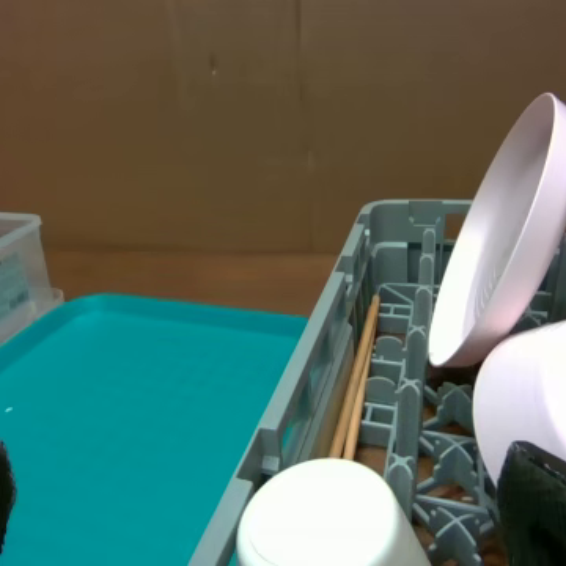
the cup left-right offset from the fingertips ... 1.0 in to the right
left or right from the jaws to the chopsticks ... Right
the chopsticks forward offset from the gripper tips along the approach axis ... 8.9 in
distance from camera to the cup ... 6.7 in
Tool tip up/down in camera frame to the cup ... Down
